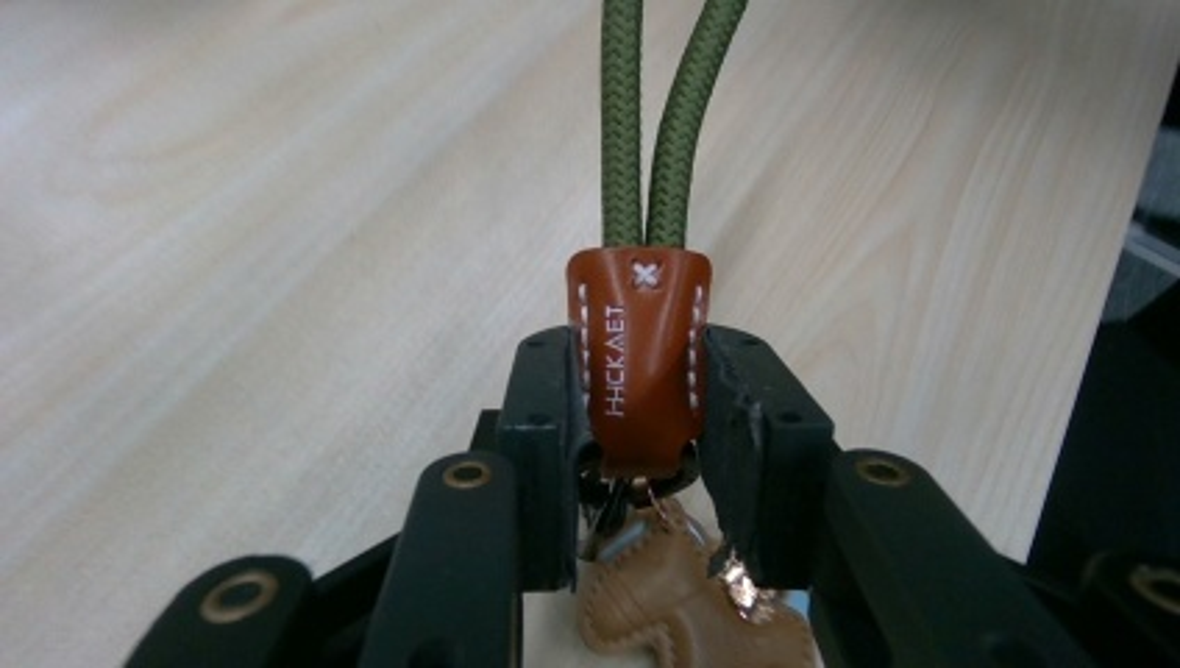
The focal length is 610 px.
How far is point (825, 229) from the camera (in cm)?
17.7
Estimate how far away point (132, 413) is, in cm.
13.7
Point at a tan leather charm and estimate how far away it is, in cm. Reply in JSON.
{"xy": [635, 285], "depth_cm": 9.7}
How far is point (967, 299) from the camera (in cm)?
17.3
